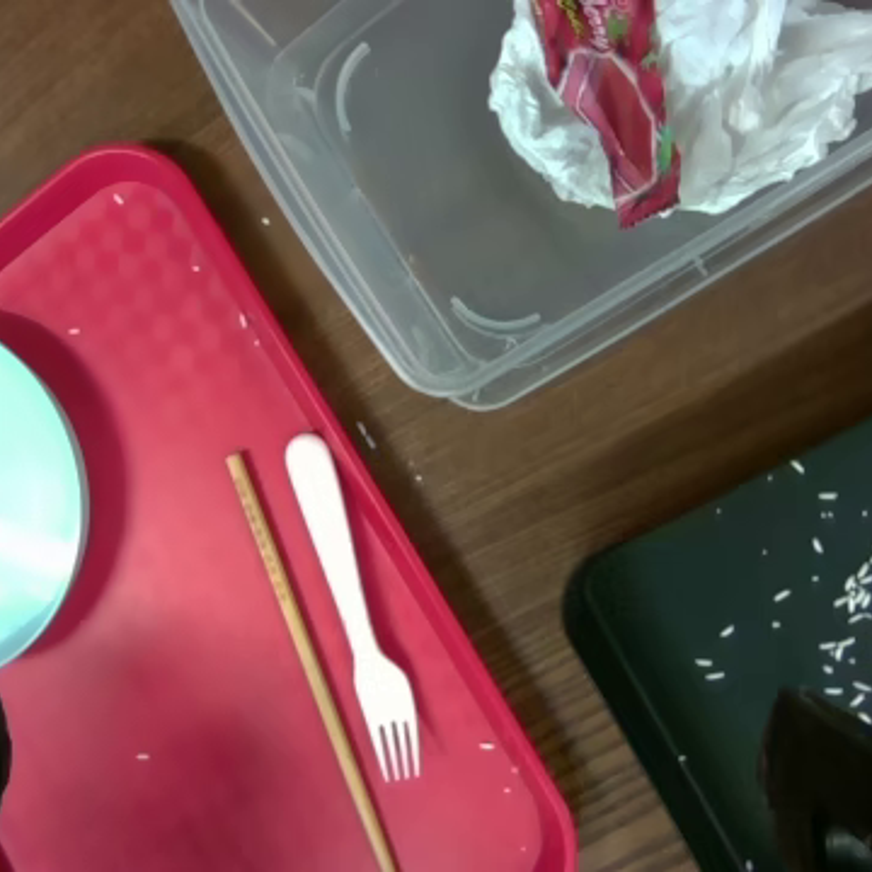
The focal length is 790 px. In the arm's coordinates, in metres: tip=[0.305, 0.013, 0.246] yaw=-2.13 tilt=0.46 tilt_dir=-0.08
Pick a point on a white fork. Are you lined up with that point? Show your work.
White fork: at (386, 703)
Going straight down, the gripper lands at: (517, 500)
Gap right in the picture: about -0.058 m
Gap up in the picture: about -0.094 m
Picture right, in the arm's axes = (cos(yaw), sin(yaw)) = (cos(-2.13), sin(-2.13)) = (-0.531, -0.848)
Picture up, in the arm's axes = (-sin(yaw), cos(yaw)) = (0.848, -0.531)
Move = gap right * picture right + gap up * picture up = -0.058 * (-0.531, -0.848) + (-0.094) * (0.848, -0.531) = (-0.049, 0.099) m
Target = tip + move = (0.305, 0.013) + (-0.049, 0.099) = (0.256, 0.112) m
Distance to move = sqrt((-0.049)^2 + 0.099^2) = 0.110 m
Lined up (within 0.02 m)? 0.110 >= 0.02, so no
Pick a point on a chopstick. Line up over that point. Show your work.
Chopstick: at (236, 459)
Going straight down, the gripper lands at: (517, 500)
Gap right in the picture: about -0.131 m
Gap up in the picture: about 0.016 m
Picture right, in the arm's axes = (cos(yaw), sin(yaw)) = (cos(-2.13), sin(-2.13)) = (-0.531, -0.848)
Picture up, in the arm's axes = (-sin(yaw), cos(yaw)) = (0.848, -0.531)
Move = gap right * picture right + gap up * picture up = -0.131 * (-0.531, -0.848) + 0.016 * (0.848, -0.531) = (0.083, 0.103) m
Target = tip + move = (0.305, 0.013) + (0.083, 0.103) = (0.388, 0.116) m
Distance to move = sqrt(0.083^2 + 0.103^2) = 0.132 m
Lined up before the move (within 0.02 m)? 0.132 >= 0.02, so no
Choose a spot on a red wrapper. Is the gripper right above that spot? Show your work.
Red wrapper: at (597, 61)
Going straight down, the gripper lands at: (517, 500)
Gap right in the picture: about 0.031 m
Gap up in the picture: about 0.171 m
Picture right, in the arm's axes = (cos(yaw), sin(yaw)) = (cos(-2.13), sin(-2.13)) = (-0.531, -0.848)
Picture up, in the arm's axes = (-sin(yaw), cos(yaw)) = (0.848, -0.531)
Move = gap right * picture right + gap up * picture up = 0.031 * (-0.531, -0.848) + 0.171 * (0.848, -0.531) = (0.129, -0.117) m
Target = tip + move = (0.305, 0.013) + (0.129, -0.117) = (0.434, -0.104) m
Distance to move = sqrt(0.129^2 + (-0.117)^2) = 0.174 m
Lined up (within 0.02 m)? 0.174 >= 0.02, so no
